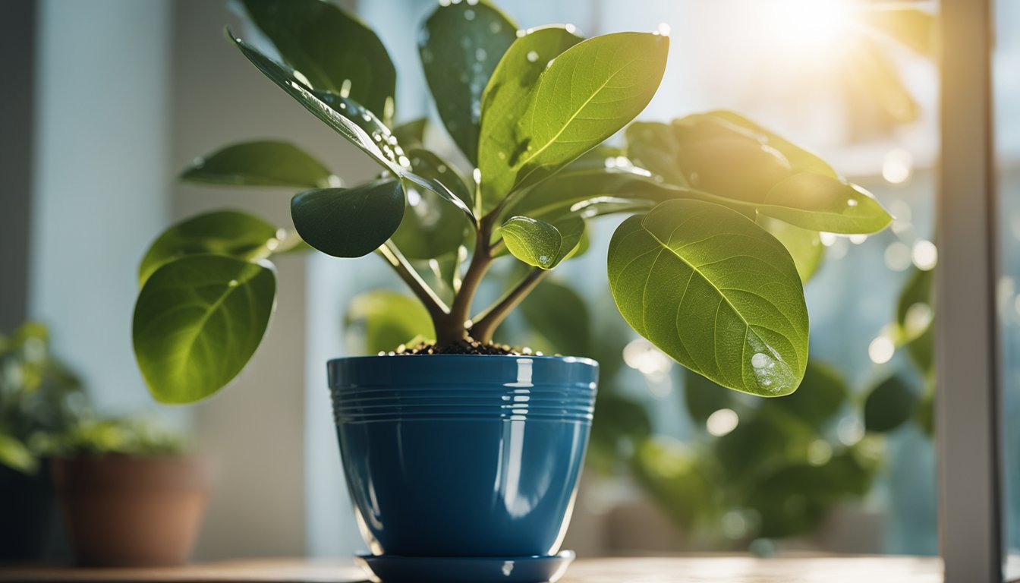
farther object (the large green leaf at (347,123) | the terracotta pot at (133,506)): The terracotta pot.
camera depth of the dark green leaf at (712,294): 69.7 centimetres.
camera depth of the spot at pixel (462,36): 82.8 centimetres.
